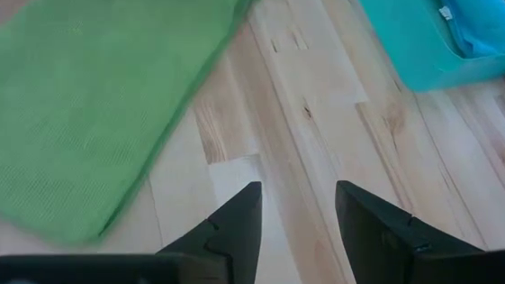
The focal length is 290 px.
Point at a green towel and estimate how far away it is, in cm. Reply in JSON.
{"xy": [99, 59], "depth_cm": 23.7}
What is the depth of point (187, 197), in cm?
21.3
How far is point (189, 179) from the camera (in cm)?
21.8
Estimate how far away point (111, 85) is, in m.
0.231
